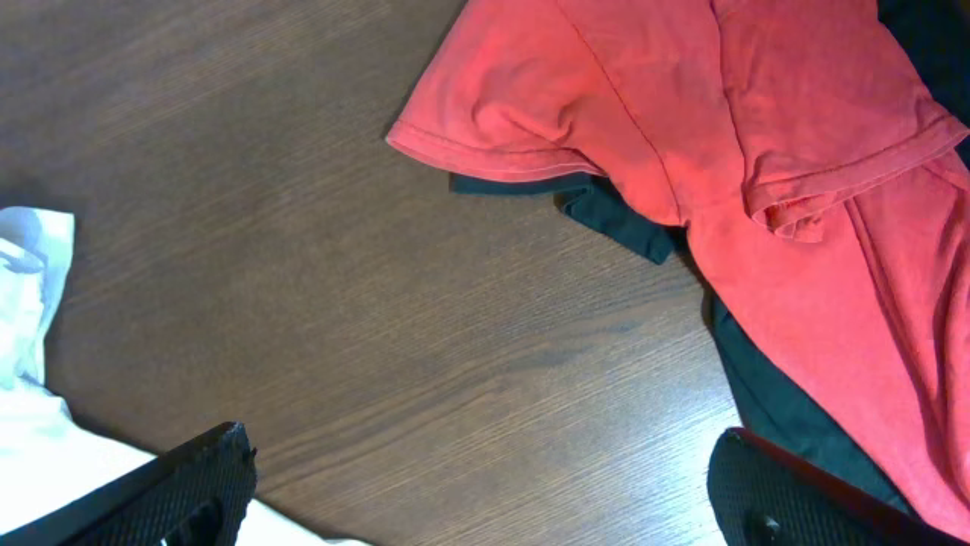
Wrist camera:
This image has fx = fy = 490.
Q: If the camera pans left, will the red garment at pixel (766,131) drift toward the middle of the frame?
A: no
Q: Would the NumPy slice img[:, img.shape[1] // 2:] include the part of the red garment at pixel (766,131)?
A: yes
